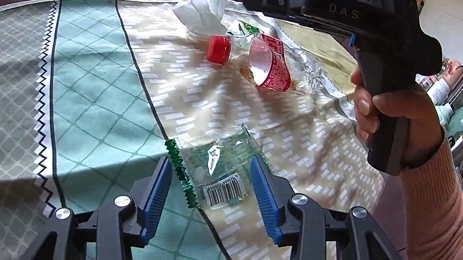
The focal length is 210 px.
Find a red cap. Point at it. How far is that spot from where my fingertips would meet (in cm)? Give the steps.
Where the fingertips would meet: at (210, 162), depth ≈ 13.1 cm
Red cap: at (218, 50), depth ≈ 21.4 cm
Ahead = object depth − fingertip depth = 21.4 − 13.1 = 8.3 cm
Right of the fingertips ≈ 0.8 cm
Down from the fingertips ≈ -9.4 cm
Total distance = √(ahead² + right² + down²) = √(8.3² + 0.8² + (-9.4)²) = 12.6 cm
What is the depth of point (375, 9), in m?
0.093
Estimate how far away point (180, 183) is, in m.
0.133
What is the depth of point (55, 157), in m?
0.106
